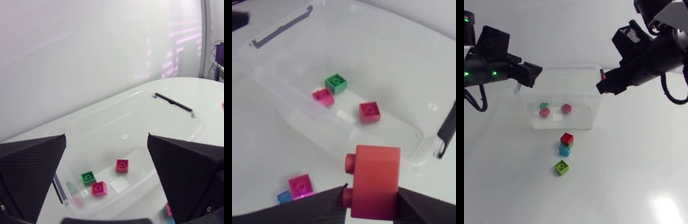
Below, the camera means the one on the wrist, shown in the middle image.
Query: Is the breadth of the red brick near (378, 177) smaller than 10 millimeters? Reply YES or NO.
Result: NO
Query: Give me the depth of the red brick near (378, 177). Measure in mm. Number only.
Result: 101
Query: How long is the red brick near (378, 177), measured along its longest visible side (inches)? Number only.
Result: 1.3
